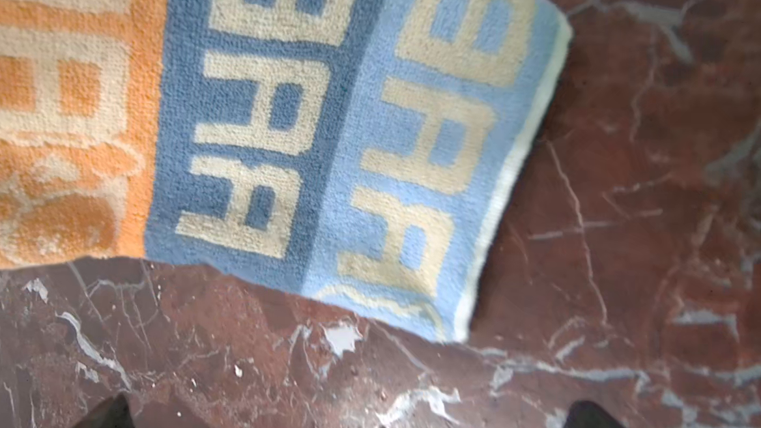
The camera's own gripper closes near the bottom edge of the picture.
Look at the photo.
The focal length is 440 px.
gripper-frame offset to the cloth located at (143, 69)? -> Left by 0.057 metres, then up by 0.053 metres, then forward by 0.068 metres.
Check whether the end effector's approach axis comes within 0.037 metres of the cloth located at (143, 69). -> No.
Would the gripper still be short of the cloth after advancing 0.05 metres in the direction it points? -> Yes.
